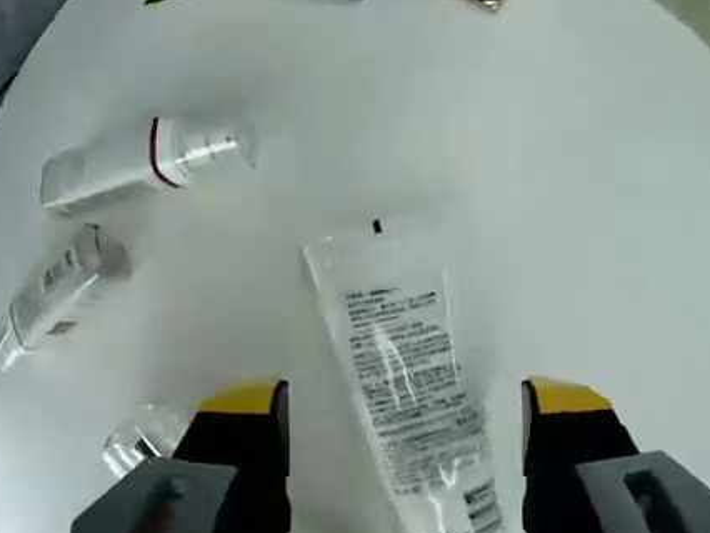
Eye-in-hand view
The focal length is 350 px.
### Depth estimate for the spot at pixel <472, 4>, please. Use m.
0.156

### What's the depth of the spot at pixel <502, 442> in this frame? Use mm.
134

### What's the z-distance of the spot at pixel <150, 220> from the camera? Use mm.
146

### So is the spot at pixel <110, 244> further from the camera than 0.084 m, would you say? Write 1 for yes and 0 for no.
1

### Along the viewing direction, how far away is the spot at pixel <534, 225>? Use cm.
14.3

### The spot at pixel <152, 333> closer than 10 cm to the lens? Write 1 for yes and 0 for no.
0

